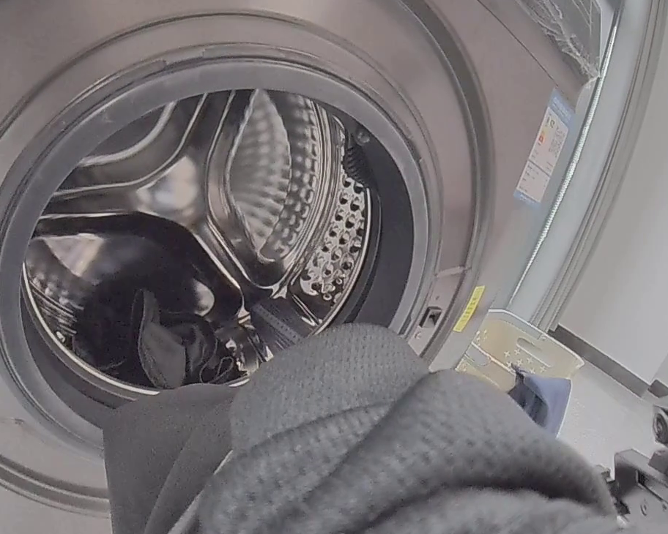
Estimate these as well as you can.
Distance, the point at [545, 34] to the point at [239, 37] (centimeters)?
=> Approximately 26.0 cm.
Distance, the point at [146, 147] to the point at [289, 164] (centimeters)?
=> Approximately 21.8 cm.
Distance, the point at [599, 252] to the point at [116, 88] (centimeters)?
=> Approximately 254.4 cm.
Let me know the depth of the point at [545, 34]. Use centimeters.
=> 26.9 cm or so.
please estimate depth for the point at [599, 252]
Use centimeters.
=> Roughly 205.2 cm.
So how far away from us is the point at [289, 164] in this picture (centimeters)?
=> Close to 55.8 cm.
